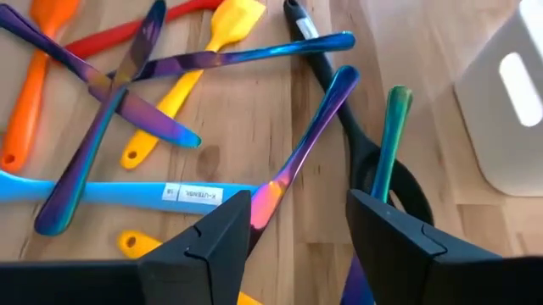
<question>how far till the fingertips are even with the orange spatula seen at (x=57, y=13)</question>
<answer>7.2 inches from the fingertips.</answer>
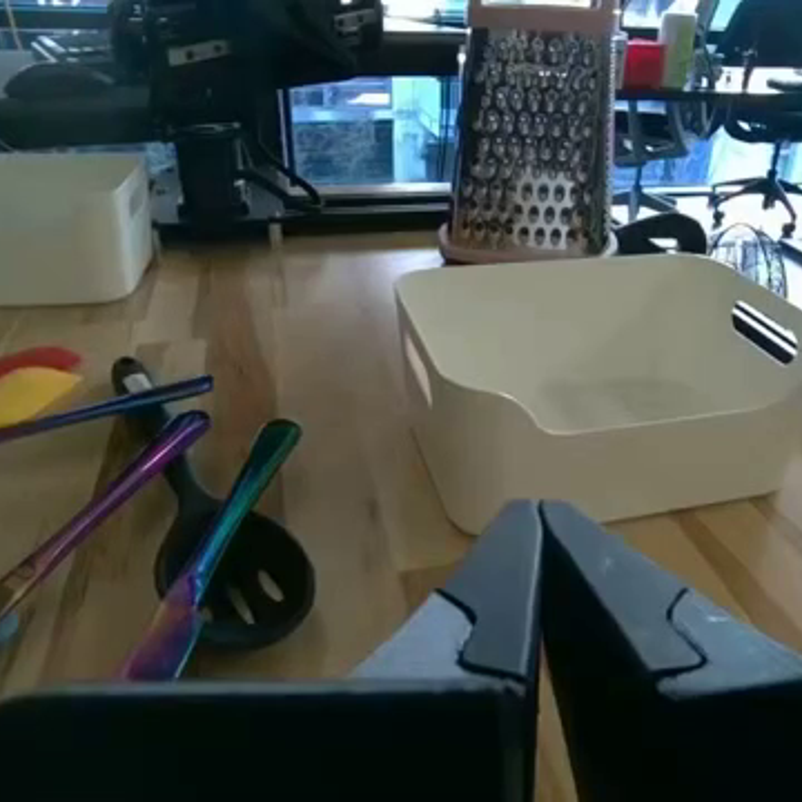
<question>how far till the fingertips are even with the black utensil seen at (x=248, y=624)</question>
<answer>4.7 inches from the fingertips.</answer>
